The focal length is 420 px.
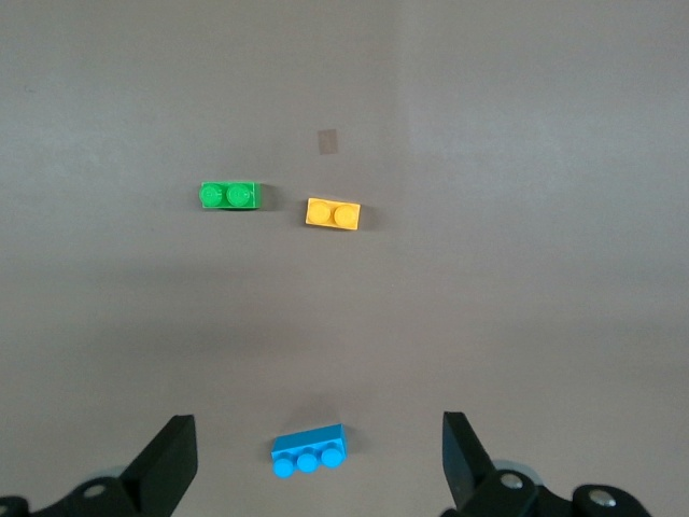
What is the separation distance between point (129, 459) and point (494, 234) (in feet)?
1.93

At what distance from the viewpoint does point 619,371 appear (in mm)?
567

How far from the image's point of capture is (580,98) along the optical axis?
516 millimetres

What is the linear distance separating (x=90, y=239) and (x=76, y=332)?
0.13 metres

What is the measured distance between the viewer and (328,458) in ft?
1.73

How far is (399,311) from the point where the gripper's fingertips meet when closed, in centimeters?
39.8

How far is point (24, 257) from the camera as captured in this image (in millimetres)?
539

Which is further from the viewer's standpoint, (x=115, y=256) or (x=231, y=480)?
(x=231, y=480)

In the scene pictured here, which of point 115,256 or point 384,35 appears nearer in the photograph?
point 384,35

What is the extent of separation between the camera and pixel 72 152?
0.52 m

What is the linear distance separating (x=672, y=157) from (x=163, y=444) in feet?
2.12

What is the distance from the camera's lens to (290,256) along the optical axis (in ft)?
1.78

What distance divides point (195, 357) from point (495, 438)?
430 millimetres

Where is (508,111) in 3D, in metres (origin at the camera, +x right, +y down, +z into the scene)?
(0.201, -0.189, 0.518)

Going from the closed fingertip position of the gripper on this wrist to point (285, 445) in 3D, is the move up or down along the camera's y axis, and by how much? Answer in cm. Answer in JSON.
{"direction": "down", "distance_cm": 18.0}

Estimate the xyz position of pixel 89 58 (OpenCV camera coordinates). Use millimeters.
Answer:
(-316, -250, 506)

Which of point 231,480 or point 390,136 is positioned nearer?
point 390,136

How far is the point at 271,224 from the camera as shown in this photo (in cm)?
53.7

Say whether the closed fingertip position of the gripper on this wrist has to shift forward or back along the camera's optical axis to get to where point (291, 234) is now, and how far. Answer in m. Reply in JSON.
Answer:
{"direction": "forward", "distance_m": 0.375}

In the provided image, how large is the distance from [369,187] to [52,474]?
1.952 ft

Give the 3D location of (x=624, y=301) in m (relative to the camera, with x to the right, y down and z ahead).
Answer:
(0.370, 0.051, 0.553)

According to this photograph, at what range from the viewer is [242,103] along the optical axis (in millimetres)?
515

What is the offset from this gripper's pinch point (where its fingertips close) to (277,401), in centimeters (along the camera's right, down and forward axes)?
(-8.7, 12.7, 40.7)

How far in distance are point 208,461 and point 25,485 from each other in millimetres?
259

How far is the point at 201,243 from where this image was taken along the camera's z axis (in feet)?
1.77
